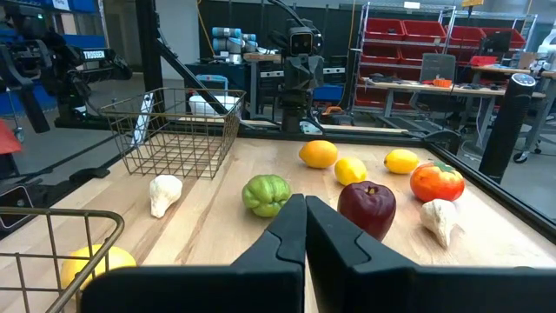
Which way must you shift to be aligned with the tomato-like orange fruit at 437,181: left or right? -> right
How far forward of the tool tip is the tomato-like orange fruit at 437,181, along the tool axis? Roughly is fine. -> 314 millimetres
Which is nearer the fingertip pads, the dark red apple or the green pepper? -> the dark red apple
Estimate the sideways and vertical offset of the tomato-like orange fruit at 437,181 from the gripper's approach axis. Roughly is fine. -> right: 242 millimetres, down: 138 millimetres
